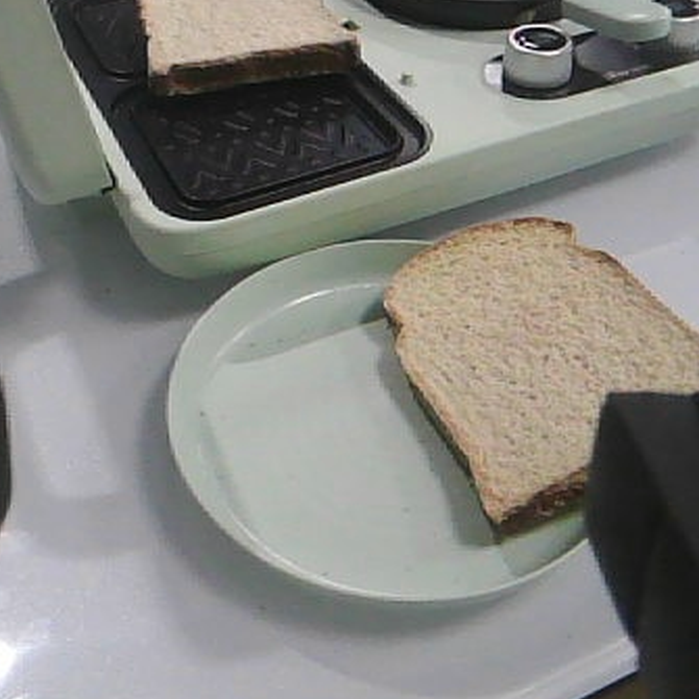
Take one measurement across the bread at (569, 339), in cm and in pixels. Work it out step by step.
True size ≈ 10.7 cm
Edge pixels: (430, 412), (652, 296)
Size in pixels = √((652 - 430)² + (412 - 296)²) = 250 px
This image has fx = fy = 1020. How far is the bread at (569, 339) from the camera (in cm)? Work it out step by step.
Distance = focal length × true size / size in pixels = 1020 × 10.7 / 250 = 43.7 cm
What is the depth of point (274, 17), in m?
0.537
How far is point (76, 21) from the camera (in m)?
0.580
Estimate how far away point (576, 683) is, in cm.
33.5
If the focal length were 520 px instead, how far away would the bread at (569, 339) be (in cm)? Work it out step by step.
Distance = focal length × true size / size in pixels = 520 × 10.7 / 250 = 22.3 cm
